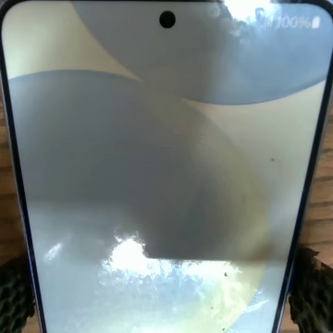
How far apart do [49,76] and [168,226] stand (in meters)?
0.046

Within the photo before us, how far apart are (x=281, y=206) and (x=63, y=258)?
2.37 inches

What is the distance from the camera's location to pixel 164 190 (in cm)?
7.6

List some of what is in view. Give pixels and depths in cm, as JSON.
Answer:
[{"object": "phone", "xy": [160, 166], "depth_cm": 7.3}]

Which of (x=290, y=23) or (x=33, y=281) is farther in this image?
(x=33, y=281)

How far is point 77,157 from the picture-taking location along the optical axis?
2.80 inches

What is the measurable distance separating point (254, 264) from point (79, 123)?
0.201 feet

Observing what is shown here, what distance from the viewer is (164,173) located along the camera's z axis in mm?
74

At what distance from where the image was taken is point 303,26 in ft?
0.206

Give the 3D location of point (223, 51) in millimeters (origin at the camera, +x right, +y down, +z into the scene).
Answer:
(12, -24, 64)

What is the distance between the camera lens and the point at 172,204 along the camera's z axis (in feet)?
0.253

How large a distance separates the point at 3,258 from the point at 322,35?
10.5 centimetres

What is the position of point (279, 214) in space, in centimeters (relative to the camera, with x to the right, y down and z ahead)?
(3.0, 1.2, 8.0)

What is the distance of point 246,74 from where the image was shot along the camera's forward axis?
6.6 centimetres

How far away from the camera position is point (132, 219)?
0.078m

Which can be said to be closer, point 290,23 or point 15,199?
point 290,23

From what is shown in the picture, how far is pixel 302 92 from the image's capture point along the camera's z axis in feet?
0.223
